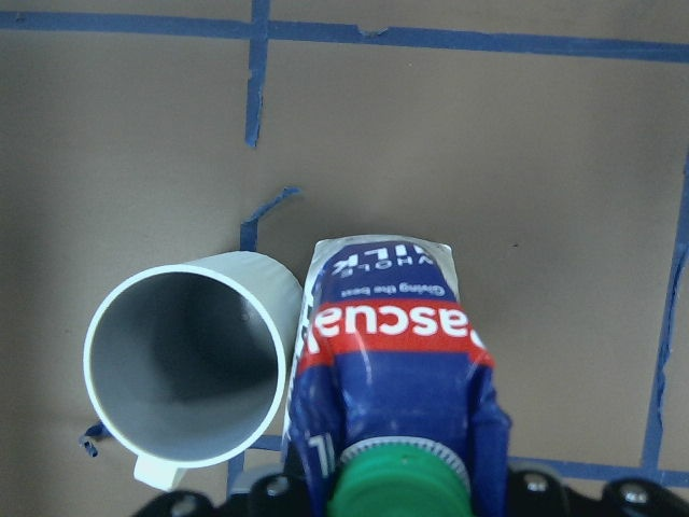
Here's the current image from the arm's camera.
If you measured from the camera, would point column 343, row 436 or point column 51, row 499 be closer? Point column 343, row 436.
Point column 6, row 214 is less than 50 cm from camera, true? Yes.
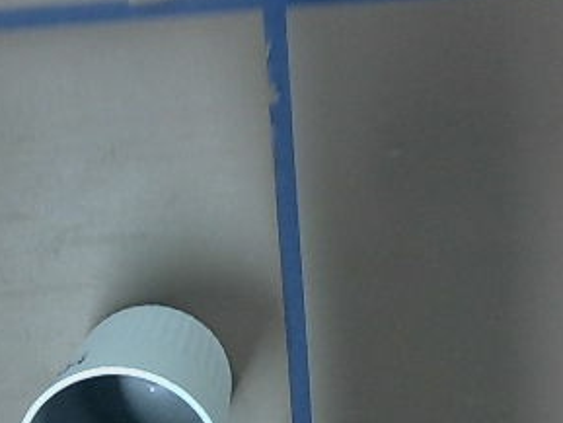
Point column 123, row 240 is less than 20 cm from camera, true? No.
